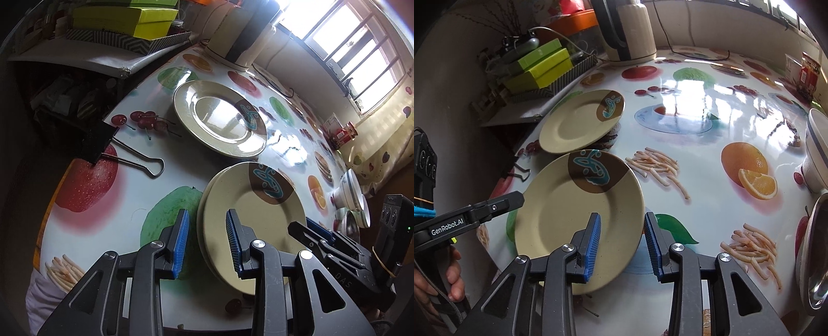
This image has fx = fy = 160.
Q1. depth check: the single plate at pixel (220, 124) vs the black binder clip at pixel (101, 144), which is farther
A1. the single plate

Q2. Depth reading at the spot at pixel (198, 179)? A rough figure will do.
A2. 17cm

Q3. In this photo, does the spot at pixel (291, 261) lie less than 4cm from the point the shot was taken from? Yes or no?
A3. no

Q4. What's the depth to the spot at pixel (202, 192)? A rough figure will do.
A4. 17cm

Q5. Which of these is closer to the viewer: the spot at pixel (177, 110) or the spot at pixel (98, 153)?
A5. the spot at pixel (98, 153)

